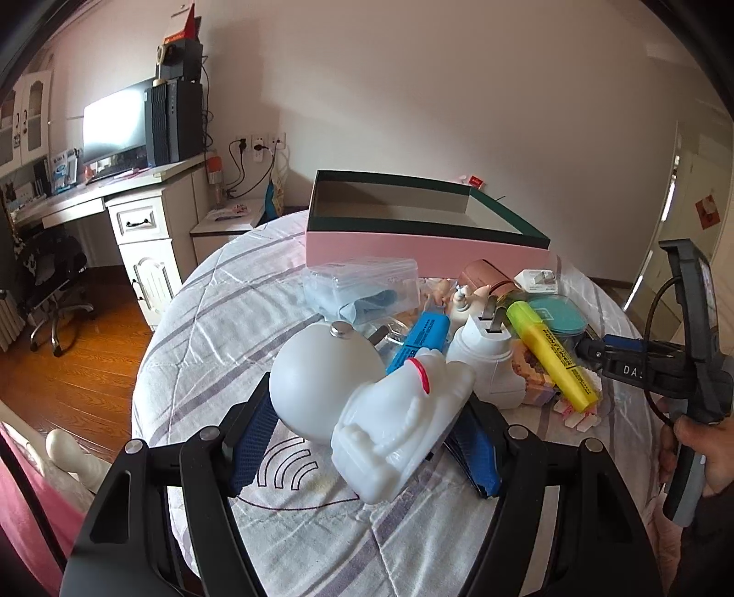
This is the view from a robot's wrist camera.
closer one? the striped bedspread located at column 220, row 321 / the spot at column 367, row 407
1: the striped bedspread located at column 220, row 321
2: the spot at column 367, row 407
2: the spot at column 367, row 407
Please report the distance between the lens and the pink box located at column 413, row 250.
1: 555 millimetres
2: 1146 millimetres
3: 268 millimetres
3: 268 millimetres
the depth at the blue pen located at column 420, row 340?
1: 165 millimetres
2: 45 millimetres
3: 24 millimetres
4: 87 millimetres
1: 165 millimetres
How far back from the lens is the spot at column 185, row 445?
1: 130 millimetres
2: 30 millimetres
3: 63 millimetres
3: 63 millimetres
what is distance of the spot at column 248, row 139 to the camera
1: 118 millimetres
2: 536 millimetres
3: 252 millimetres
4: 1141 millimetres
4: 1141 millimetres
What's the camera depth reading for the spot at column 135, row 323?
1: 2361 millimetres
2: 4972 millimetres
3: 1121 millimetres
3: 1121 millimetres
